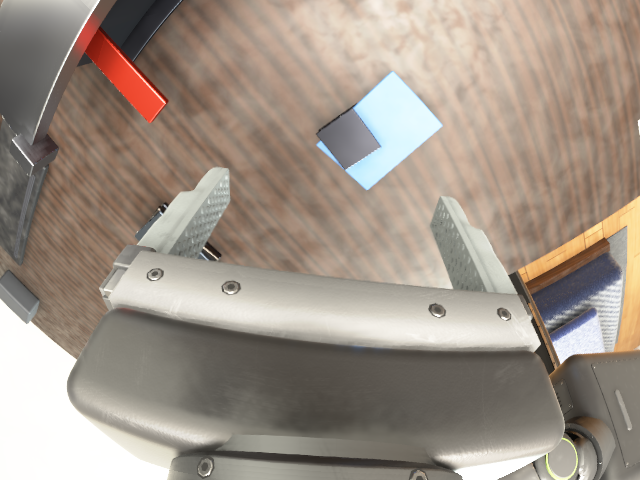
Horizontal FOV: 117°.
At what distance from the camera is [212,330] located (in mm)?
61

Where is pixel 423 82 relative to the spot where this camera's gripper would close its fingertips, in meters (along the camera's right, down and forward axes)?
(0.113, -0.159, 0.156)

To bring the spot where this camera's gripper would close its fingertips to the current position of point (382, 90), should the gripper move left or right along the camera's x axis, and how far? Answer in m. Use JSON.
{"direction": "right", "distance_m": 0.064}

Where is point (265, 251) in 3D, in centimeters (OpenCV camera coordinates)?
(-8.6, 1.8, 49.2)

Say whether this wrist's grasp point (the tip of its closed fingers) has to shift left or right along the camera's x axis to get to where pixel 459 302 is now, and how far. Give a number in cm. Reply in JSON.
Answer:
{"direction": "right", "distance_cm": 2.9}

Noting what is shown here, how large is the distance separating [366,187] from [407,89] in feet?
0.450

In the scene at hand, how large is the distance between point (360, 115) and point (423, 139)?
0.269ft

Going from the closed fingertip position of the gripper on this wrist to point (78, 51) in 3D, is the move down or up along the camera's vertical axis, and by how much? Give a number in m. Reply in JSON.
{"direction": "up", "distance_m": 0.124}

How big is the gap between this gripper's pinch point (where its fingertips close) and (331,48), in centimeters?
24.0

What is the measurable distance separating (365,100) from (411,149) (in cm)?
8.3

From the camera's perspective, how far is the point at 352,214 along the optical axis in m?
0.436

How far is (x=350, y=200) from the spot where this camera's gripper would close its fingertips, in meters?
0.265

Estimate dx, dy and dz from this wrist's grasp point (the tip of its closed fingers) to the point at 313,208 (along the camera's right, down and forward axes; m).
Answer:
(-0.016, -0.021, 0.274)

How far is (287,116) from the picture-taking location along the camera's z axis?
361 millimetres

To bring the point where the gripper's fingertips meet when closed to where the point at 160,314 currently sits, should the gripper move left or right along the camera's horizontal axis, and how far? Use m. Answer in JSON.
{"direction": "left", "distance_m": 0.044}

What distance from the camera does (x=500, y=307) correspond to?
75 millimetres

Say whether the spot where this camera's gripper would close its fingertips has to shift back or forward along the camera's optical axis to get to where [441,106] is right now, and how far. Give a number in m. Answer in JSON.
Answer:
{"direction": "forward", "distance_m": 0.170}

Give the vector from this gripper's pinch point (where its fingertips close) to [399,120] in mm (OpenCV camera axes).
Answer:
(86, -118, 181)

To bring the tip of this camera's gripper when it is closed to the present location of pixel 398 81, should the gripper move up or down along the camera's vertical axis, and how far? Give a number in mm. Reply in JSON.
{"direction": "up", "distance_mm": 156}

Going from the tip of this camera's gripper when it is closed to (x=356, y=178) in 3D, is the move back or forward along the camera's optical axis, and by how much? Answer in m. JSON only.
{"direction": "forward", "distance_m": 0.233}
